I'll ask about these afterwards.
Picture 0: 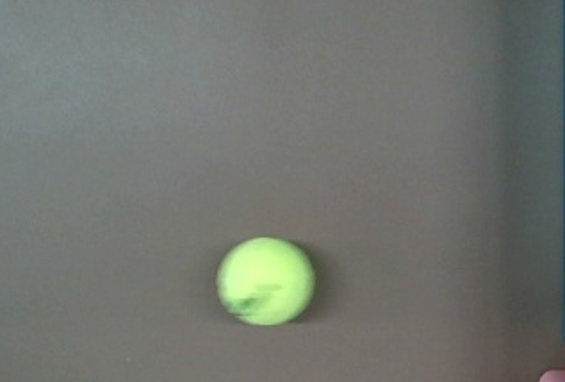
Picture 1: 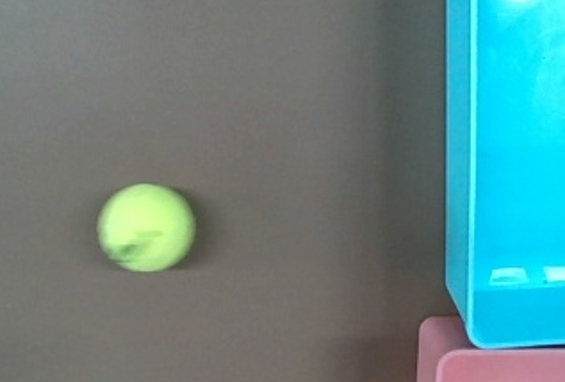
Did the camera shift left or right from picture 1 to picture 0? Left
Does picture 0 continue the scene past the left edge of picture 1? Yes
